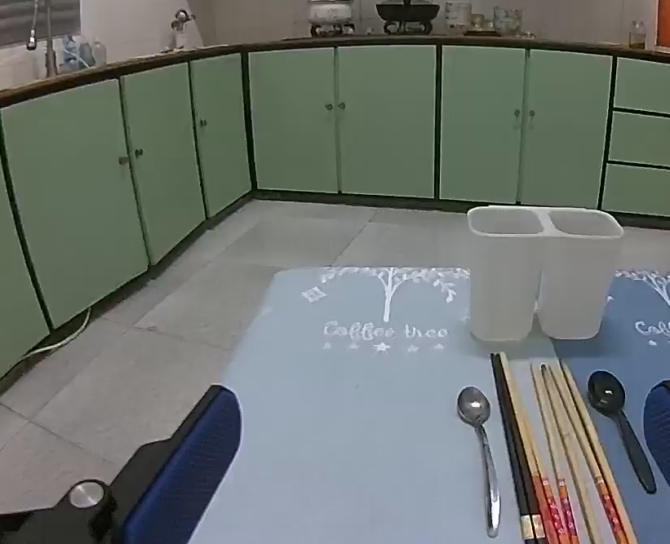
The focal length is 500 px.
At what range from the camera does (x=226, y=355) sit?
1385mm

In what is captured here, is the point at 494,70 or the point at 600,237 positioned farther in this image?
the point at 494,70

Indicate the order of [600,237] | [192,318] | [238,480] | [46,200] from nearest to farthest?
1. [238,480]
2. [600,237]
3. [46,200]
4. [192,318]

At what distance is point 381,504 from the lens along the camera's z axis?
33.0 centimetres

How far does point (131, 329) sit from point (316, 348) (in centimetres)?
121.4

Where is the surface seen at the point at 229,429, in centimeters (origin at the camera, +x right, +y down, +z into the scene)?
(-2.5, 3.6, 10.9)

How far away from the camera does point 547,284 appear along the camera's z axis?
1.511ft

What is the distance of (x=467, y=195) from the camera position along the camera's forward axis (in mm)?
2154

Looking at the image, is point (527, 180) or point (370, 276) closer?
point (370, 276)

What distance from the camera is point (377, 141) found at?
2191 millimetres

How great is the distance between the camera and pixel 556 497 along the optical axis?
0.31 m

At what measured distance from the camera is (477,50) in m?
1.84

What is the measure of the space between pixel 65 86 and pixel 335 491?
1460mm

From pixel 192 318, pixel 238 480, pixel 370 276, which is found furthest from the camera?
pixel 192 318

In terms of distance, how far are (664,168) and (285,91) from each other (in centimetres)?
175.4

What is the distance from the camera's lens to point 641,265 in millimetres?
1620

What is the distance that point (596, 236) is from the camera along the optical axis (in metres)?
0.41

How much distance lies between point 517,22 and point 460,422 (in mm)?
1983

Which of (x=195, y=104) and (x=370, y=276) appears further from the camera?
(x=195, y=104)

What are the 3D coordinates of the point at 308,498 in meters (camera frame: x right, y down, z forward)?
(-0.026, 0.165, 0.341)

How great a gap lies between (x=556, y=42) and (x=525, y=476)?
191.0 centimetres

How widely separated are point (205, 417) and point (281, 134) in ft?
7.75

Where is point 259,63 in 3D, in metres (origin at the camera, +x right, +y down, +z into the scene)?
(-0.390, -0.973, 2.221)
